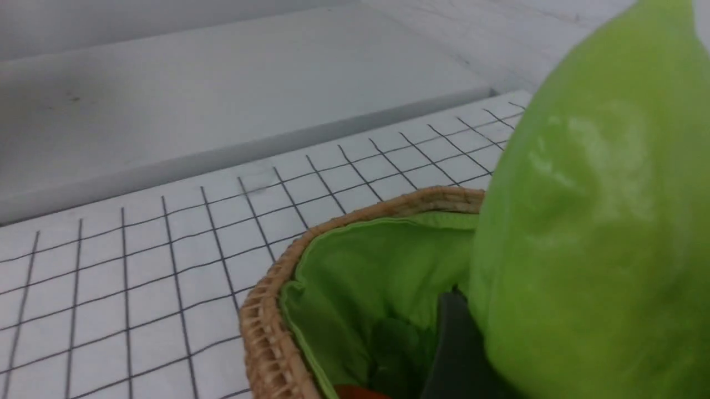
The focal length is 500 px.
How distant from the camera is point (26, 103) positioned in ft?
2.719

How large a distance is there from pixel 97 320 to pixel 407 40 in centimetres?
74.4

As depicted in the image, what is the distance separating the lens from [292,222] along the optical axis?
55.0 cm

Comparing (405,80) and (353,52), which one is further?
(353,52)

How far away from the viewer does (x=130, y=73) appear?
0.917 m

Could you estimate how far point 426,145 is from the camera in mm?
667

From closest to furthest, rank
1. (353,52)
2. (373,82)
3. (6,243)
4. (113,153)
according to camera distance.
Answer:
(6,243), (113,153), (373,82), (353,52)

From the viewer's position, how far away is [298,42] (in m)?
1.008

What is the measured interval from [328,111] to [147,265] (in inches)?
13.30

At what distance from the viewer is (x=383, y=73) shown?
0.837 meters

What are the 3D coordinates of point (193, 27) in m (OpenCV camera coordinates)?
(-0.372, -0.393, 1.095)

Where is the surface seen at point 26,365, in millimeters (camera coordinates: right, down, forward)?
(-275, 127, 408)

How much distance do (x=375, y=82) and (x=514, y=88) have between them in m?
0.219

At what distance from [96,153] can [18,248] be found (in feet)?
0.534

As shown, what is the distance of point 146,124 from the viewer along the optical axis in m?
0.725

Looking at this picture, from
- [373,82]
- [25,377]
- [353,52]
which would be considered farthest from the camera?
[353,52]

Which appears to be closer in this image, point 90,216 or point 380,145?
point 90,216

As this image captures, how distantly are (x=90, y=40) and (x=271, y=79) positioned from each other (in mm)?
448

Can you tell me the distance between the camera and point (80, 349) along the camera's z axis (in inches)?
16.50

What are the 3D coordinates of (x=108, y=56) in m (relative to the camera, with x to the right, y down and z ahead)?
(-0.515, -0.306, 1.014)

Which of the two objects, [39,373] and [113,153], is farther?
[113,153]

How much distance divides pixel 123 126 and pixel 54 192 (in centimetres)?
16.0

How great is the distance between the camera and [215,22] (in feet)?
3.610
